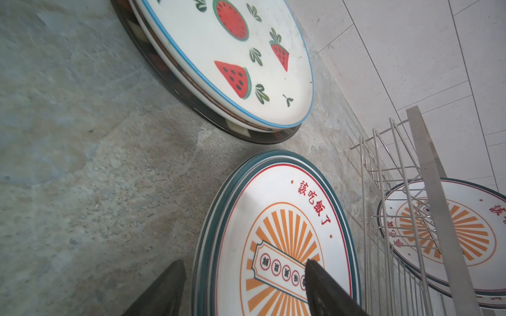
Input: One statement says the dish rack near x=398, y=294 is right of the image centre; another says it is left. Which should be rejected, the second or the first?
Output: The second
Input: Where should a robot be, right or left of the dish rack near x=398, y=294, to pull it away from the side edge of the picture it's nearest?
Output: Left
